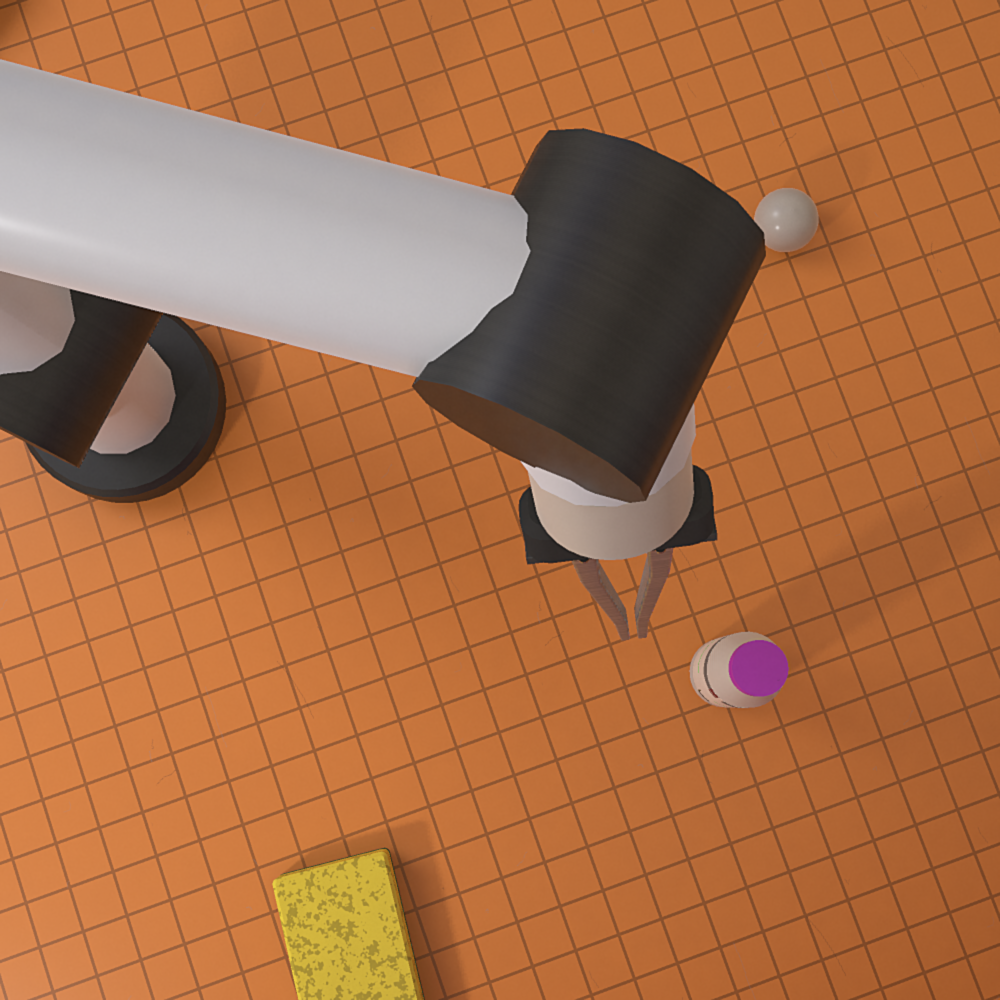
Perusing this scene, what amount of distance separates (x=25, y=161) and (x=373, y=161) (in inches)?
4.61

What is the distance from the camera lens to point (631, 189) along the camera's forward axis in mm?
505

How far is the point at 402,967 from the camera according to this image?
2.854ft

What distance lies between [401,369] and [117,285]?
102 mm

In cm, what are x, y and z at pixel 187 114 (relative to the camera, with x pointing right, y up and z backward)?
(-10.8, 13.4, -51.8)

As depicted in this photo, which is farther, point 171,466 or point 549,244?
point 171,466

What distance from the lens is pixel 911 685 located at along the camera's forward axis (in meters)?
0.92

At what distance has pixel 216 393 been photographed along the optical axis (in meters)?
0.91

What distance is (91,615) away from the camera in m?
0.92

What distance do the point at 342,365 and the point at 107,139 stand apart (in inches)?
17.71

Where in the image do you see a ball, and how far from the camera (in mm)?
(787, 219), 920 mm

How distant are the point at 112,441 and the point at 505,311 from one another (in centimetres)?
42.4

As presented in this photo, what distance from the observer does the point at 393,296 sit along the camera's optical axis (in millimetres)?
508

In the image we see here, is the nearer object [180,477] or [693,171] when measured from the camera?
[693,171]

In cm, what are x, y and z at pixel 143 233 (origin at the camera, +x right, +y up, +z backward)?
(-11.9, 8.9, -50.1)

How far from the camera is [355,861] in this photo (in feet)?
2.88

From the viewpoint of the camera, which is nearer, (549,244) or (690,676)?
(549,244)

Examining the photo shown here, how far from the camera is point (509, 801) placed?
2.985ft
